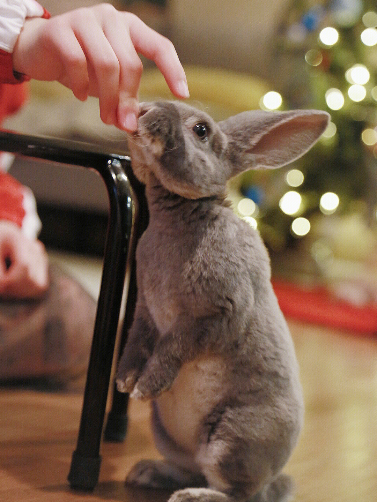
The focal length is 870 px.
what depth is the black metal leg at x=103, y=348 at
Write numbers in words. Seventy-four centimetres
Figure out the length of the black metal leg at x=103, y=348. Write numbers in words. Twenty-seven centimetres
